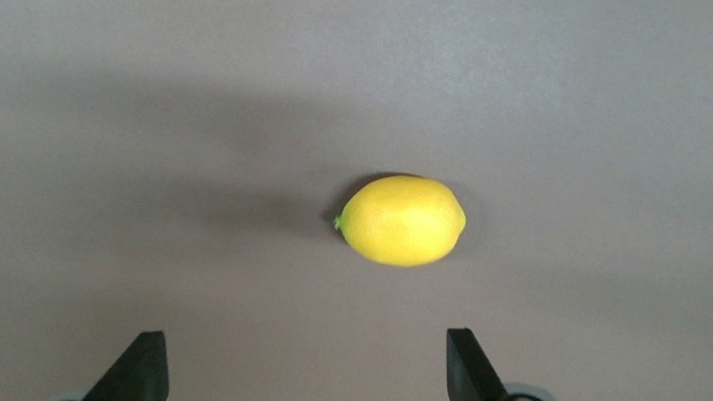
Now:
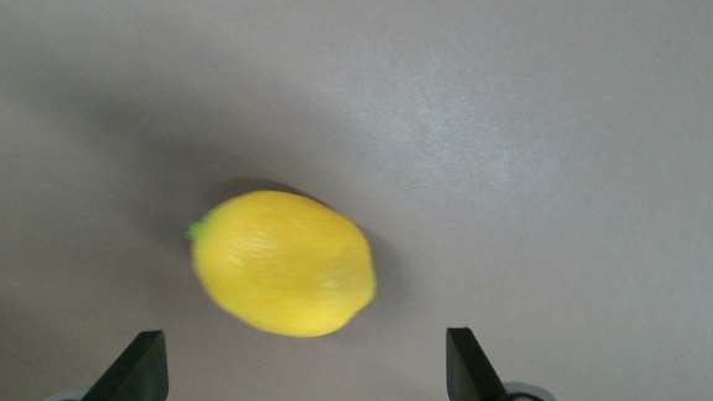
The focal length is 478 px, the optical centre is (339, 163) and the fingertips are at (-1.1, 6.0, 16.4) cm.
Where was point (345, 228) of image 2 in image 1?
[433, 186]
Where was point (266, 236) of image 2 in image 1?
[389, 210]
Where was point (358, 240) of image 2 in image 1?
[444, 190]
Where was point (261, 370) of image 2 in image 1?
[411, 294]
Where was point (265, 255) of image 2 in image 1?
[393, 221]
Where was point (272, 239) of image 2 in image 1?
[394, 210]
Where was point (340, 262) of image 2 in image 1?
[438, 209]
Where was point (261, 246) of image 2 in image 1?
[389, 216]
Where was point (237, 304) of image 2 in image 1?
[385, 256]
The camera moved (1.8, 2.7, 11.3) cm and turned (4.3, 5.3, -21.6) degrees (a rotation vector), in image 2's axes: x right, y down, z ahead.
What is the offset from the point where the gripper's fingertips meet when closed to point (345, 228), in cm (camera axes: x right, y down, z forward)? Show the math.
Same point in image 1: (433, 186)
Lens distortion: small
Without the rotation = (433, 186) rotated by (-4.3, -5.3, 21.6) degrees = (368, 246)
Parallax in x = 368 − 345 = 23 px
Pixels from centre = 368 − 339 = 29 px
Depth = (focal length × move right − pixels from centre × move ahead) ÷ parallax = (478 × 1.8 − 29 × 11.3) ÷ 23 = (860.4 − 327.7) ÷ 23 = 532.7 ÷ 23 = 23.2 cm
Right of the camera = (x − centre x) × depth ÷ focal length = (345 − 339) × 23.2 ÷ 478 = 0.3 cm
Down from the camera = (y − centre y) × depth ÷ focal length = (228 − 163) × 23.2 ÷ 478 = 3.2 cm
Offset = (right, down, depth) − fingertips = (0.3, 3.2, 23.2) − (-1.1, 6.0, 16.4) = (1.4, -2.8, 6.8) cm
If I closed now, would that point be between the fingertips? no
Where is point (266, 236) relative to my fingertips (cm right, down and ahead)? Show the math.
Same point in image 1: (389, 210)
Lens distortion: small
Without the rotation = (389, 210) rotated by (-4.3, -5.3, 21.6) degrees = (318, 253)
Parallax in x = 318 − 266 = 52 px
Pixels from centre = 318 − 339 = -21 px
Depth = (focal length × move right − pixels from centre × move ahead) ÷ parallax = (478 × 1.8 − (-21) × 11.3) ÷ 52 = (860.4 − (-237.3)) ÷ 52 = 1097.7 ÷ 52 = 21.1 cm
Right of the camera = (x − centre x) × depth ÷ focal length = (266 − 339) × 21.1 ÷ 478 = -3.2 cm
Down from the camera = (y − centre y) × depth ÷ focal length = (236 − 163) × 21.1 ÷ 478 = 3.2 cm
Offset = (right, down, depth) − fingertips = (-3.2, 3.2, 21.1) − (-1.1, 6.0, 16.4) = (-2.1, -2.8, 4.7) cm
If I closed now, would that point be between the fingertips? no
